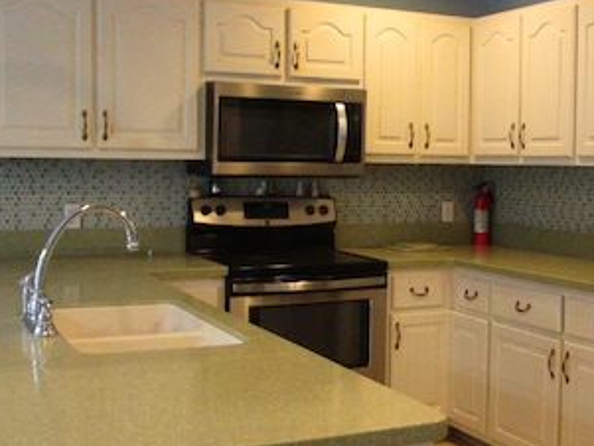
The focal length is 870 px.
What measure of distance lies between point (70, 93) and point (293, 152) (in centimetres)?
96

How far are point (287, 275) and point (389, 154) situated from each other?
0.89 metres

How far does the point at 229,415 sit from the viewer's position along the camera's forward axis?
1447 millimetres

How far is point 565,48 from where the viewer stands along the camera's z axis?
3523 mm

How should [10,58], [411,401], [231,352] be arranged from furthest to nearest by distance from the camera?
[10,58] → [231,352] → [411,401]

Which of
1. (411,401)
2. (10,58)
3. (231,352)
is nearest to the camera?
(411,401)

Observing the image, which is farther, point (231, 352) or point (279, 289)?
point (279, 289)

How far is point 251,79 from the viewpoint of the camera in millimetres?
3843

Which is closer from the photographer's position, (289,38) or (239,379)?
(239,379)

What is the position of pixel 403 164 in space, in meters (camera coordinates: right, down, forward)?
(0.55, -0.30, 4.42)

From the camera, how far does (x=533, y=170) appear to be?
14.2 feet

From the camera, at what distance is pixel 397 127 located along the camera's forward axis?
13.5ft

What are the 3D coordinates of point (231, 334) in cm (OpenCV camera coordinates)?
(-16, 27, 218)

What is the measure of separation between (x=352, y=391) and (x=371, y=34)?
2.72 meters

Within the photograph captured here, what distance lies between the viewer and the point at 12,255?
374 cm

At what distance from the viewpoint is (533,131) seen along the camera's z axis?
147 inches

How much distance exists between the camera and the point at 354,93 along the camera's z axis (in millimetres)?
3877

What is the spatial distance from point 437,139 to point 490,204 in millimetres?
654

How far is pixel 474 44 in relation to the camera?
13.7 ft

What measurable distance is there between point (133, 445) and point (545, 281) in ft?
7.84

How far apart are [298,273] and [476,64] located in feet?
4.65

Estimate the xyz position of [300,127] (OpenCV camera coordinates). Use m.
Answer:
(0.02, -0.42, 3.85)
